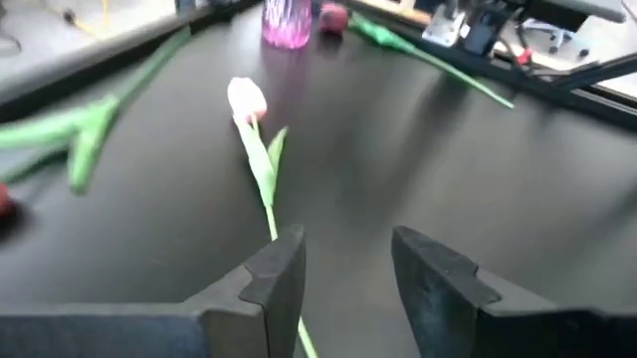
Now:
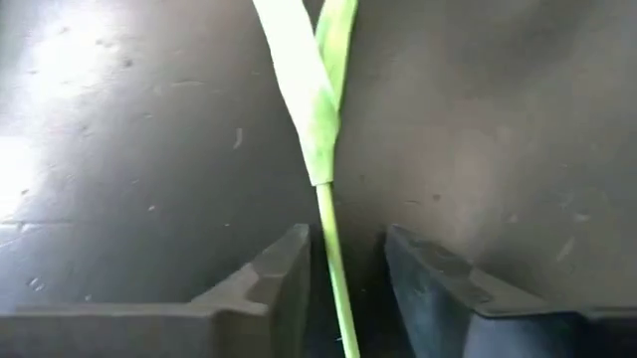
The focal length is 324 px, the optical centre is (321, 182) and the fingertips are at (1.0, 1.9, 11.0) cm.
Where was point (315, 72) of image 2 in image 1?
[265, 161]
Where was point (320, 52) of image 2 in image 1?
[269, 156]
